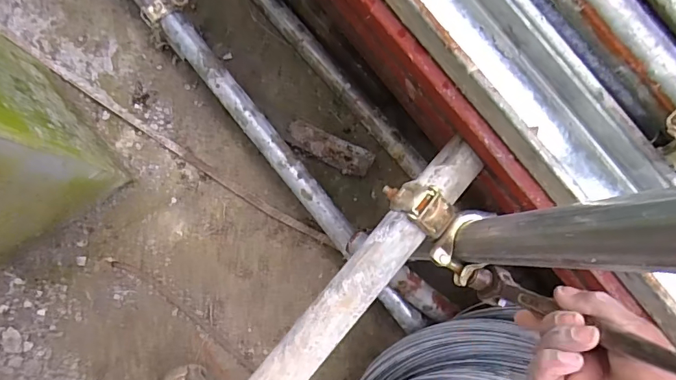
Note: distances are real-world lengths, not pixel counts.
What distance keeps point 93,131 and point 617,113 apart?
85.5cm

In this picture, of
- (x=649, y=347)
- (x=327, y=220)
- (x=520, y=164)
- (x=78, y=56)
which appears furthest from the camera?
(x=78, y=56)

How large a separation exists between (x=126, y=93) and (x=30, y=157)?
381 mm

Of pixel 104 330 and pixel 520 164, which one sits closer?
pixel 520 164

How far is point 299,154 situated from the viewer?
38.00 inches

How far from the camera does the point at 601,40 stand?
40.8cm

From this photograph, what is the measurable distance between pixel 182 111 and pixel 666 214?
894mm

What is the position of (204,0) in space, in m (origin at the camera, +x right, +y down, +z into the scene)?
(-0.282, -0.400, 0.979)

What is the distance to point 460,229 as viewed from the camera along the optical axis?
1.650 ft

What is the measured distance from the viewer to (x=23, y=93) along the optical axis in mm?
679

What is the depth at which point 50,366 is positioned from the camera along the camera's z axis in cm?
89.5

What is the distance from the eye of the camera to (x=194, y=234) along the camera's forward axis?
93.6 centimetres

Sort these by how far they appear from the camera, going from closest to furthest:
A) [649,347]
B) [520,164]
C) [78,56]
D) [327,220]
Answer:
1. [649,347]
2. [520,164]
3. [327,220]
4. [78,56]

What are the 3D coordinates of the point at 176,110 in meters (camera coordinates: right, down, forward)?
(-0.333, -0.164, 0.958)

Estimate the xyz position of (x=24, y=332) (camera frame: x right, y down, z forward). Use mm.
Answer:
(-600, 273, 887)

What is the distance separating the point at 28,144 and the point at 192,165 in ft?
1.245

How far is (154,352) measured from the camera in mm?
920

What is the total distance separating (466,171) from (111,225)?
0.726 m

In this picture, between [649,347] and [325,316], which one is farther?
[325,316]

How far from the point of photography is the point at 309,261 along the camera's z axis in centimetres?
95.0

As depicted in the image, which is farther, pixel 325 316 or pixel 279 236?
pixel 279 236

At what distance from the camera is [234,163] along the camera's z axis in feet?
3.146

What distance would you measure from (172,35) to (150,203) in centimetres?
32.9
